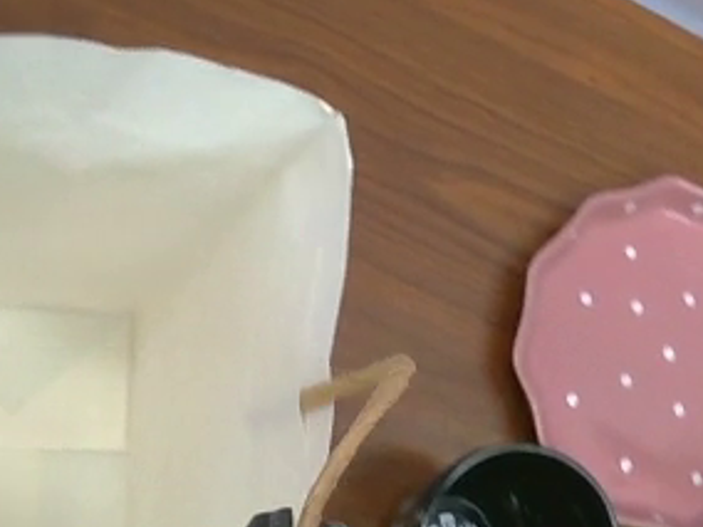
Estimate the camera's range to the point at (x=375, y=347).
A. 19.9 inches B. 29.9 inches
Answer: A
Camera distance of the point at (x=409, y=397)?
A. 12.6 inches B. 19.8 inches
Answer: B
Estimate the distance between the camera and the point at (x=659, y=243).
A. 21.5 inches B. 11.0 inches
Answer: A
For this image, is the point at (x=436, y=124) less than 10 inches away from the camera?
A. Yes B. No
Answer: B
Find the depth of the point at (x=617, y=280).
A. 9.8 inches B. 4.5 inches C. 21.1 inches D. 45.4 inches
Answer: C
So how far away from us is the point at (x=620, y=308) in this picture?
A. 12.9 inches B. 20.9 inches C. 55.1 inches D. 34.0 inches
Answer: B
